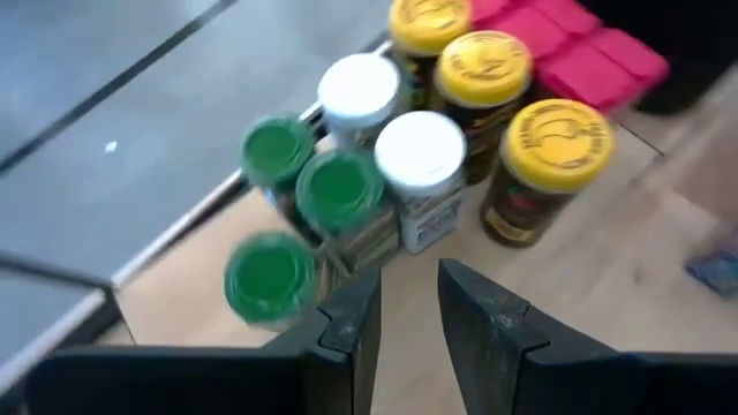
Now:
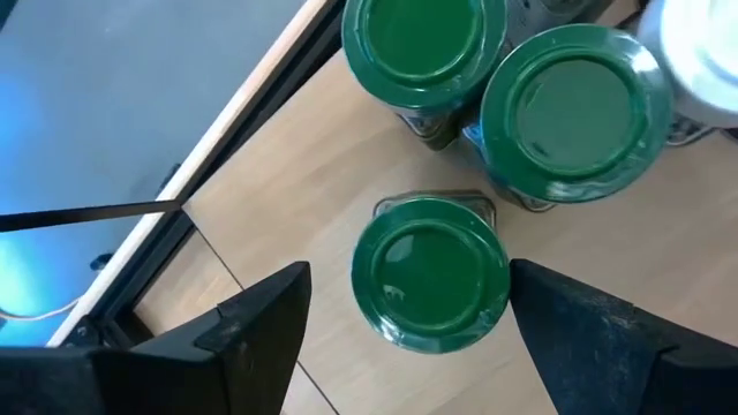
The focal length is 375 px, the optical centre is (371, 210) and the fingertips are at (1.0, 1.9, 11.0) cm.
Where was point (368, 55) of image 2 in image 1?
[250, 165]
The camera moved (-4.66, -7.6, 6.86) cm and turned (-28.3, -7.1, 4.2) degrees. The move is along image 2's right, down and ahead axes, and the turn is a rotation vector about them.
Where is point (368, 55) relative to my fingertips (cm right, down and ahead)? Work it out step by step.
In image 1: (250, 165)
Lens distortion: small
Corrected for the turn = (250, 165) rotated by (28.3, 7.1, -4.2) degrees = (271, -38)
Parallax in x = 271 - 368 = -97 px
Pixels from centre = 271 - 371 = -100 px
Depth = (focal length * move right - pixels from centre * move ahead) / parallax = (375 * (-4.66) - (-100) * 6.86) / (-97) = (-1747.5 - (-686)) / (-97) = -1061.5 / (-97) = 10.9 cm
Right of the camera = (x - centre x) * depth / focal length = (368 - 371) * 10.9 / 375 = -0.1 cm
Down from the camera = (y - centre y) * depth / focal length = (55 - 210) * 10.9 / 375 = -4.5 cm
Offset = (right, down, depth) - fingertips = (-0.1, -4.5, 10.9) - (1.0, 1.9, 11.0) = (-1.1, -6.4, -0.1) cm
Between the fingers? no
